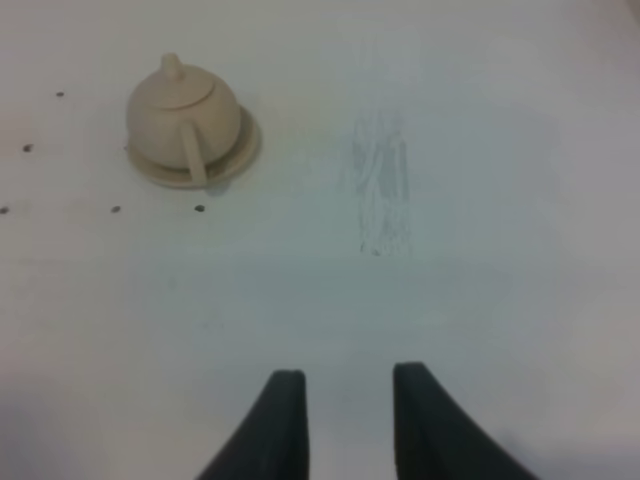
**How far does the camera sit from pixel (330,74), in inches? Roughly is fine. Number only.**
23

**Compute the depth of the grey scuff seen at (380,191) in camera coordinates. (Unit: inches) Roughly is fine. Number only.**
19

**Under 10 inches from the camera, pixel (312,310)?**
No

**Looking at this photo, what's the depth of the teapot seen at (182,119), in inches? Roughly is fine. Number only.**
18

**how far away is pixel (16,67) from the teapot seen at (182,119)
(Unit: inches) Roughly is fine. Number only.**
10

